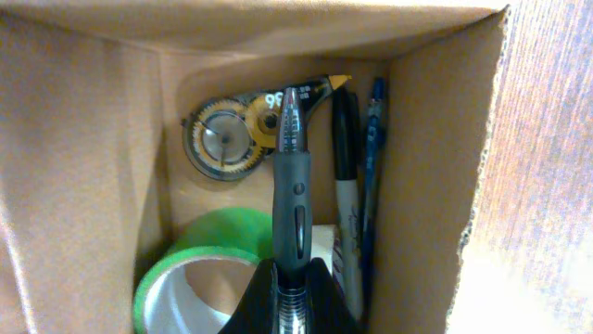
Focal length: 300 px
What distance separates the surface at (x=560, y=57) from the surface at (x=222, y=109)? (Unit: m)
roughly 0.187 meters

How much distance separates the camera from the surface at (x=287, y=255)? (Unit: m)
roughly 0.082 meters

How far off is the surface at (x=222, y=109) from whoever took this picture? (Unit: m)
roughly 0.171 meters

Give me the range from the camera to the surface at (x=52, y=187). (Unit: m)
roughly 0.110 meters

